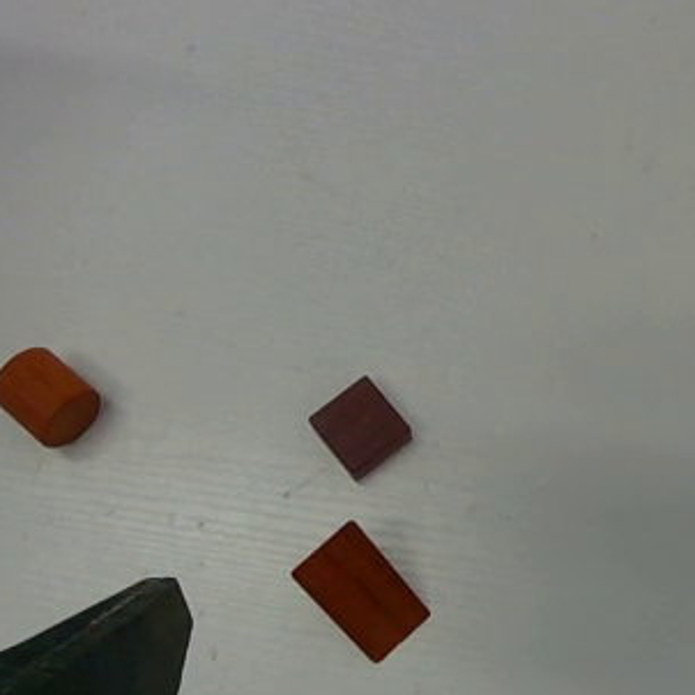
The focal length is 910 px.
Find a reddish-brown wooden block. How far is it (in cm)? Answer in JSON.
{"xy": [348, 578], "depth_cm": 32.9}
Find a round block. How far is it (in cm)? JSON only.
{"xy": [51, 401], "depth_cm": 34.2}
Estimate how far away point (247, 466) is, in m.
0.365
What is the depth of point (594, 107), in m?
0.403
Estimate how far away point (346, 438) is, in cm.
35.4
